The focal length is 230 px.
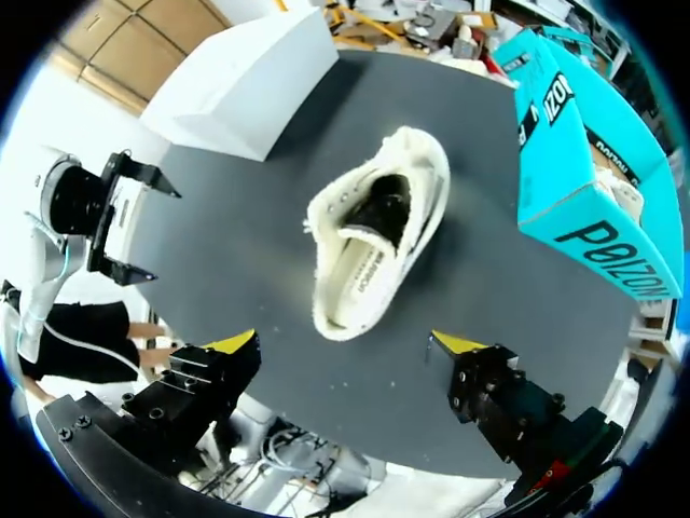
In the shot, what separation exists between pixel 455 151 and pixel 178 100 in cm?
57.7

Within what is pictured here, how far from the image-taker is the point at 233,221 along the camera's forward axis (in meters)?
0.336

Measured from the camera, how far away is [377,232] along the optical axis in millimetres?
194

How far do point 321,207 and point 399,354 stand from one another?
192 millimetres

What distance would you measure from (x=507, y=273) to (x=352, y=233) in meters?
0.206

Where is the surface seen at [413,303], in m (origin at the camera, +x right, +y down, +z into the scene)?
(0.082, 0.057, 0.260)

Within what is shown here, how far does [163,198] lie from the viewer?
1.333 feet

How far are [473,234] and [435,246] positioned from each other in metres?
0.055

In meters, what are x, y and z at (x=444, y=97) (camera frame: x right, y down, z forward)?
(0.165, -0.261, 0.285)

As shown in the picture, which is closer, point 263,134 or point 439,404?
point 439,404

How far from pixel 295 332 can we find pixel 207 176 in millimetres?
338

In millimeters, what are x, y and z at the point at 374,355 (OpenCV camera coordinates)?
(37, 122, 261)

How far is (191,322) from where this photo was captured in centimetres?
33.5

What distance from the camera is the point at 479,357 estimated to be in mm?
71

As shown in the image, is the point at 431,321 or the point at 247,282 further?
the point at 247,282

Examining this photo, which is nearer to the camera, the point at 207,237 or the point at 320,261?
the point at 320,261

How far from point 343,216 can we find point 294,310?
0.480ft

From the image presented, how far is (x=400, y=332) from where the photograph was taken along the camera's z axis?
25.9cm

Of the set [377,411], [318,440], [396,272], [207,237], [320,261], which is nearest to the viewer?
[396,272]

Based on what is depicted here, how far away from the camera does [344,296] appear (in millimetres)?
252

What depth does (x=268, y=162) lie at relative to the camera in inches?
13.28

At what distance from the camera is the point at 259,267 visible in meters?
0.313

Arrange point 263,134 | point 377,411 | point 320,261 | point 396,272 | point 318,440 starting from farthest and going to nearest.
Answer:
point 318,440, point 263,134, point 377,411, point 320,261, point 396,272
